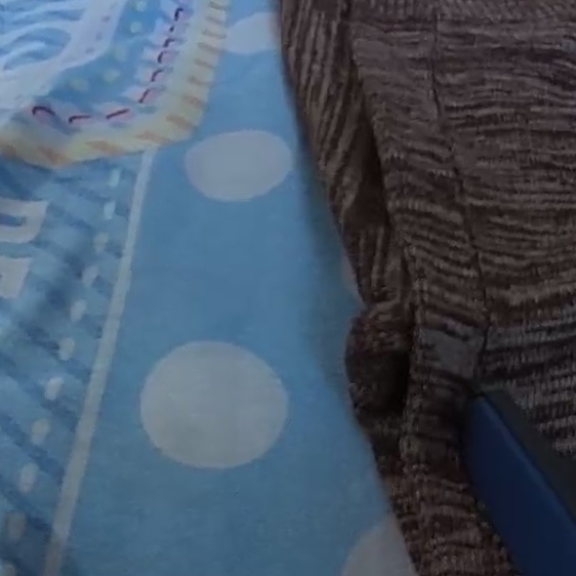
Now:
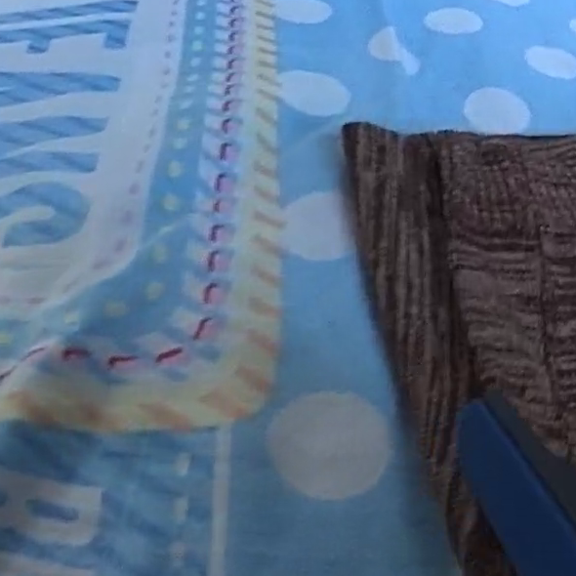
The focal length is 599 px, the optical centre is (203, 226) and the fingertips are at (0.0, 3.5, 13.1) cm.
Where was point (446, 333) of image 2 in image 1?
[344, 83]
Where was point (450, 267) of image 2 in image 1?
[350, 40]
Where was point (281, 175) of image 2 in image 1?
[230, 8]
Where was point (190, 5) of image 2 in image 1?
out of view
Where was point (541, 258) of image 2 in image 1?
[434, 33]
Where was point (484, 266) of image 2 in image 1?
[381, 38]
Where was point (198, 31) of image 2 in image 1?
out of view
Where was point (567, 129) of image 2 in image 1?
out of view
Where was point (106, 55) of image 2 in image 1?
out of view
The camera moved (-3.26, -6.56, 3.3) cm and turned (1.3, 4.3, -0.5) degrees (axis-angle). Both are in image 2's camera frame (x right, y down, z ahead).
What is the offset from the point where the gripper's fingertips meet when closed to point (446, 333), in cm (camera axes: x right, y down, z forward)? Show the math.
Match in image 1: (344, 83)
Lens distortion: large, but it has little effect on this depth
Without the rotation = (344, 83) rotated by (-1.3, -4.3, 0.5) degrees = (298, 100)
Parallax in y = 100 − 333 = -233 px
Pixels from centre = 100 − 226 = -126 px
Depth = (focal length × move down − pixels from centre × move ahead) / parallax = (599 × (-6.56) − (-126) × 3.3) / (-233) = (-3929.44 − (-415.8)) / (-233) = -3513.64 / (-233) = 15.1 cm
Right of the camera ≈ 6.6 cm
Down from the camera ≈ 2.9 cm
Offset = (right, down, depth) − fingertips = (6.6, 2.9, 15.1) − (0.0, 3.5, 13.1) = (6.6, -0.6, 2.0) cm
Would the fingertips close on that exact spot? no
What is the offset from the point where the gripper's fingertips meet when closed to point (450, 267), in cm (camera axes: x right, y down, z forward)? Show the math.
Match in image 1: (350, 40)
Lens distortion: large, but it has little effect on this depth
Without the rotation = (350, 40) rotated by (-1.3, -4.3, 0.5) degrees = (304, 59)
Parallax in y = 59 − 267 = -208 px
Pixels from centre = 59 − 226 = -167 px
Depth = (focal length × move down − pixels from centre × move ahead) / parallax = (599 × (-6.56) − (-167) × 3.3) / (-208) = (-3929.44 − (-551.1)) / (-208) = -3378.34 / (-208) = 16.2 cm
Right of the camera ≈ 7.1 cm
Down from the camera ≈ 1.2 cm
Offset = (right, down, depth) − fingertips = (7.1, 1.2, 16.2) − (0.0, 3.5, 13.1) = (7.1, -2.3, 3.1) cm
Would the fingertips close on that exact spot? no
